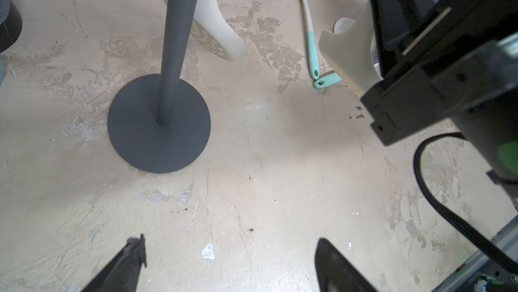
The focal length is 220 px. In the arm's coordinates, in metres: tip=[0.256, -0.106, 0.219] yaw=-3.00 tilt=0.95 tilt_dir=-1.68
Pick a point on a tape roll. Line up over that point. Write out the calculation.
Tape roll: at (6, 26)
Where the gripper would land: (175, 239)
Gap right in the picture: about -0.224 m
Gap up in the picture: about 0.216 m
Picture right, in the arm's axes = (cos(yaw), sin(yaw)) = (cos(-3.00), sin(-3.00)) = (-0.990, -0.141)
Picture up, in the arm's axes = (-sin(yaw), cos(yaw)) = (0.141, -0.990)
Move = gap right * picture right + gap up * picture up = -0.224 * (-0.990, -0.141) + 0.216 * (0.141, -0.990) = (0.252, -0.182) m
Goal = tip + move = (0.256, -0.106) + (0.252, -0.182) = (0.508, -0.288) m
Length of the move = sqrt(0.252^2 + (-0.182)^2) = 0.311 m
Lined up before moving (within 0.02 m)? 0.311 >= 0.02, so no
